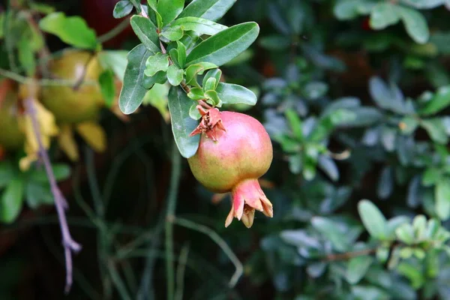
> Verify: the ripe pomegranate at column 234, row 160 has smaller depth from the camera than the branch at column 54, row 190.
yes
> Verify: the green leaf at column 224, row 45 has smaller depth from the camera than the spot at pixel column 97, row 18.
yes
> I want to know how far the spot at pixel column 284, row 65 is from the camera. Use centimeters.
I'd say 108.6 centimeters.
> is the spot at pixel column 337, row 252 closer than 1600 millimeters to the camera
yes
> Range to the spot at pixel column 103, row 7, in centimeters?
About 104.8 centimeters.
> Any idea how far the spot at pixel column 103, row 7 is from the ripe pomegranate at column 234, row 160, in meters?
Roughly 0.500 meters.
